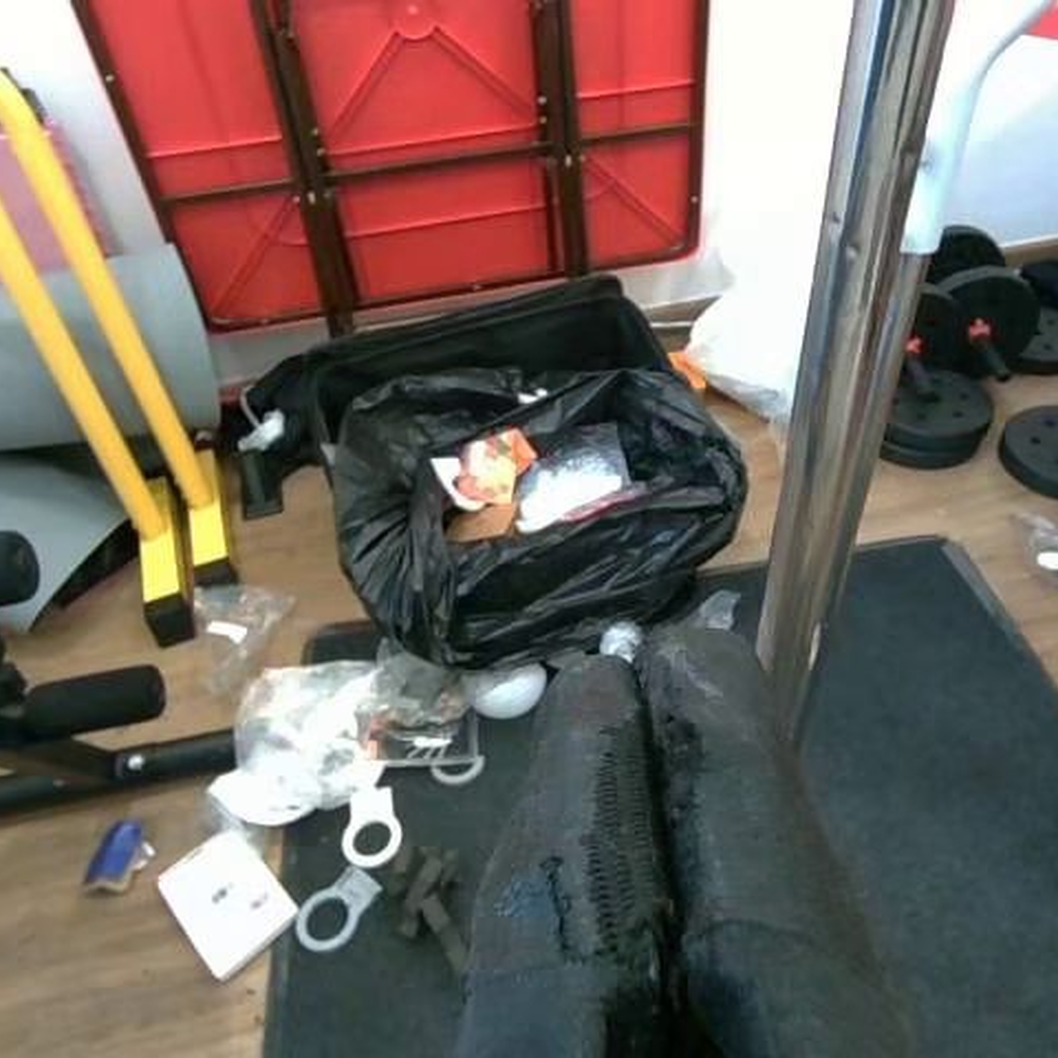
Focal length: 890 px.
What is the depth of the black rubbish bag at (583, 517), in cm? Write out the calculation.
Physical size ~ 49.1 cm
Edge pixels: (338, 517), (739, 517)
Apparent size = 739 - 338 = 401 px
Depth = focal length * physical size / apparent size = 890 * 49.1 / 401 = 109.0 cm
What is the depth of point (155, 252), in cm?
128.0
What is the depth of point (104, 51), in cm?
116.3
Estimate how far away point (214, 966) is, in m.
0.89
